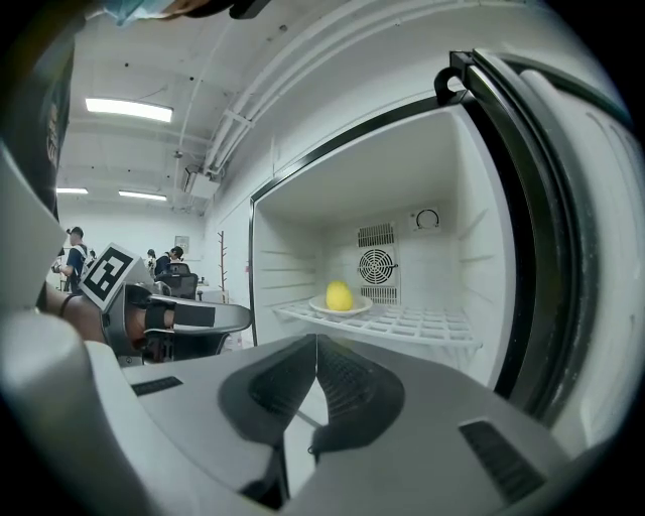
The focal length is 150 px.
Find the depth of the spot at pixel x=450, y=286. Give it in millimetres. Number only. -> 230
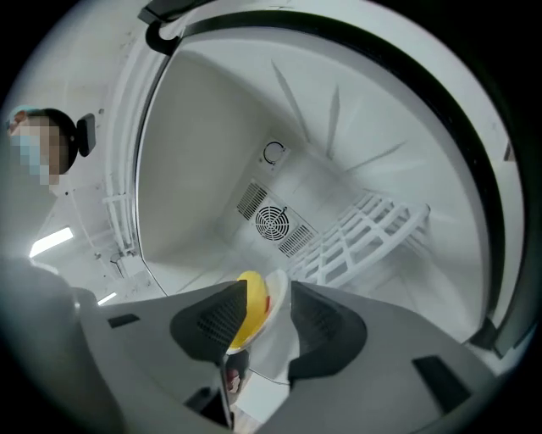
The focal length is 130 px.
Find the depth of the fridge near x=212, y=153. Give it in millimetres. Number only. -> 180
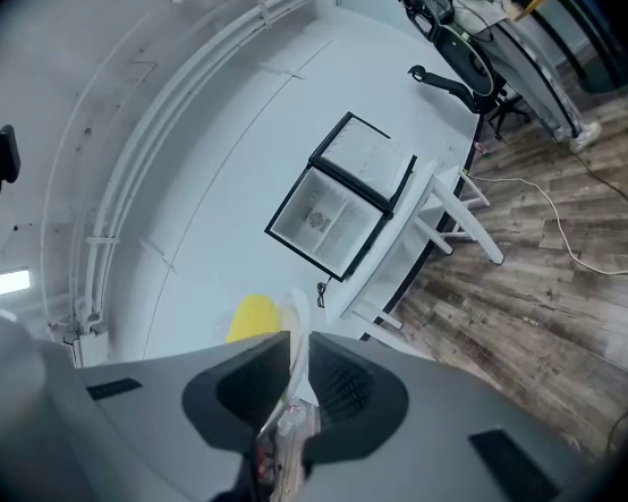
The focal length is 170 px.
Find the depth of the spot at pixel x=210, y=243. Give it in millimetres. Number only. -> 1410
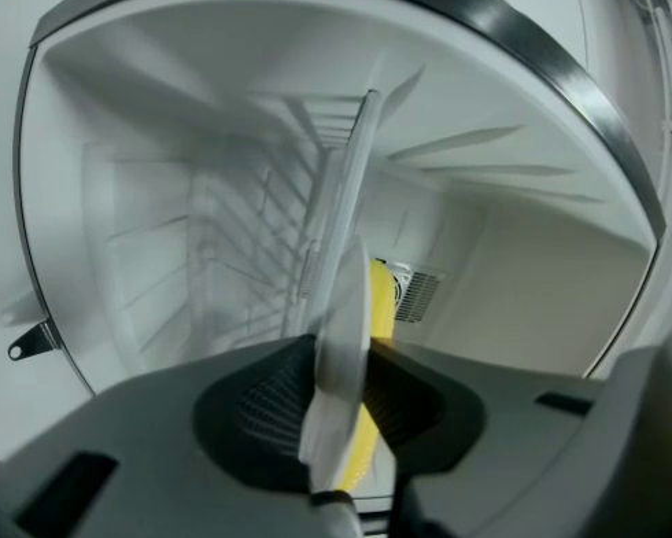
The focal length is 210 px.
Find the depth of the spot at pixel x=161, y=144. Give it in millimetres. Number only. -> 124
